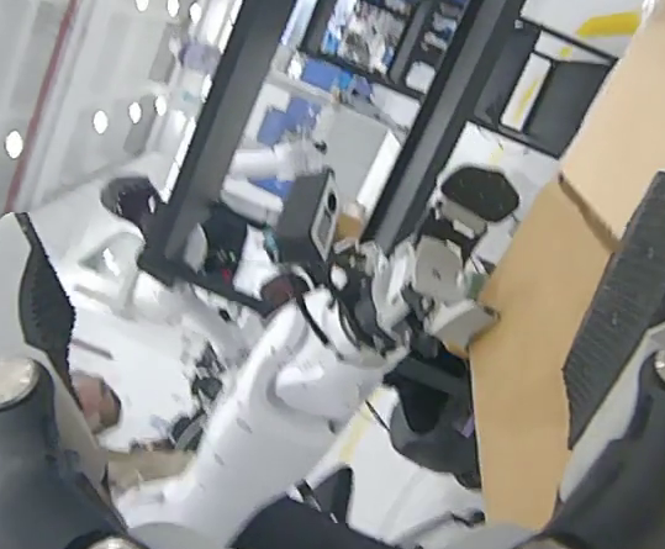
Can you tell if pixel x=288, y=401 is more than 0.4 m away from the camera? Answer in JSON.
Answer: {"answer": true}
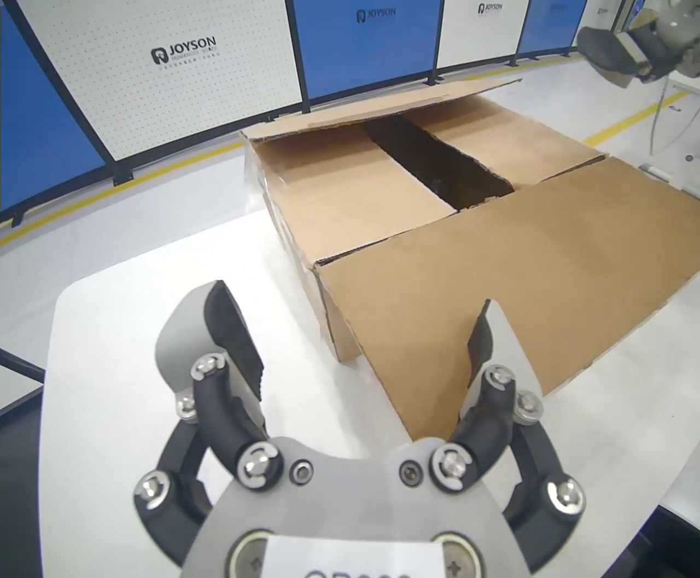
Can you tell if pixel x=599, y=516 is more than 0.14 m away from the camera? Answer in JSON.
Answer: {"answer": true}
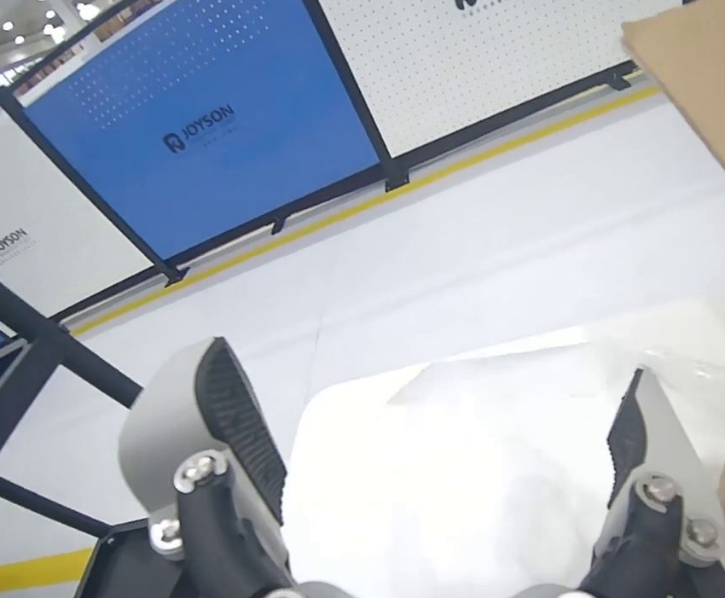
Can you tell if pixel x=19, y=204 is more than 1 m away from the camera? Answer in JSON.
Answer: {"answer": true}
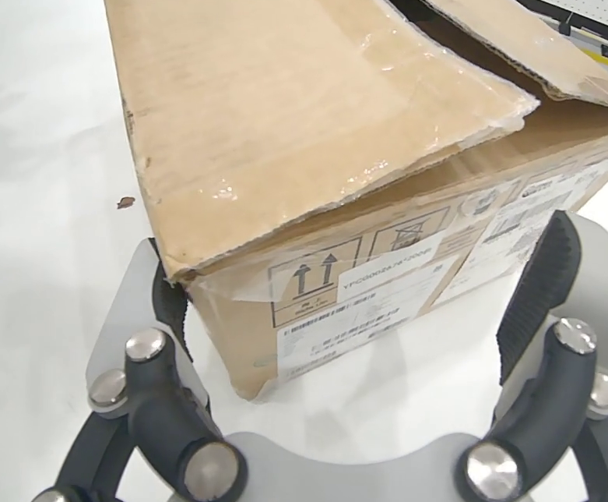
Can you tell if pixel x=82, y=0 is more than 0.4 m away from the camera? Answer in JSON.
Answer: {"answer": true}
